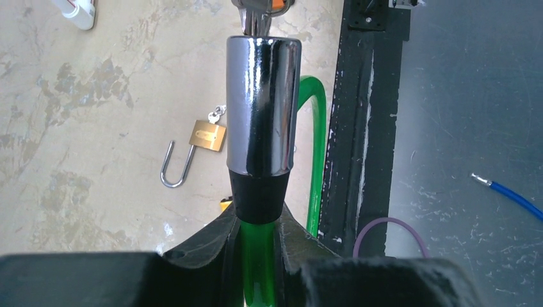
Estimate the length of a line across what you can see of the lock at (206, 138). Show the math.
Physical size ≈ 4.5 cm
Endpoints: (204, 147), (211, 123)
Size in the image = √((211 - 204)² + (147 - 123)²) = 25 px
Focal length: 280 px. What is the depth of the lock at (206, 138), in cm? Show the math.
Distance from the camera = focal length × physical size / size in the image = 280 × 4.5 / 25 = 50.4 cm
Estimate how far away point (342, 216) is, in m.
0.451
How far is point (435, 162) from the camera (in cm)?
45.7
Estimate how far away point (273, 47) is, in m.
0.071
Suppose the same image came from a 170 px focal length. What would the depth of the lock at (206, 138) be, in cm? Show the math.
Distance from the camera = focal length × physical size / size in the image = 170 × 4.5 / 25 = 30.6 cm
